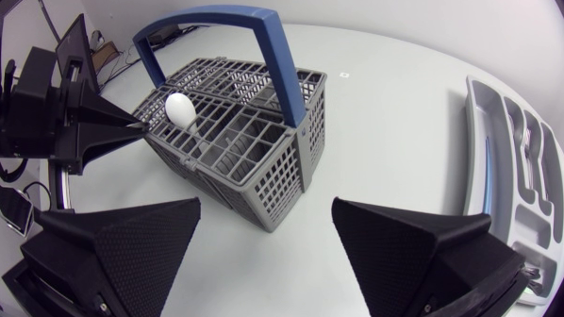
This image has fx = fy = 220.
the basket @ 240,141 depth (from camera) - 17.5 centimeters
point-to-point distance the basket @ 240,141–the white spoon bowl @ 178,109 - 7.1 centimeters
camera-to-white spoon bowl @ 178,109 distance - 18.2 centimeters
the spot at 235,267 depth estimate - 22.0 centimeters
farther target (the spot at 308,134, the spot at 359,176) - the spot at 359,176
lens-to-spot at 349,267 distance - 20.1 centimeters
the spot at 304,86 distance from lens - 20.0 centimeters
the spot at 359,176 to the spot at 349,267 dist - 11.5 centimeters
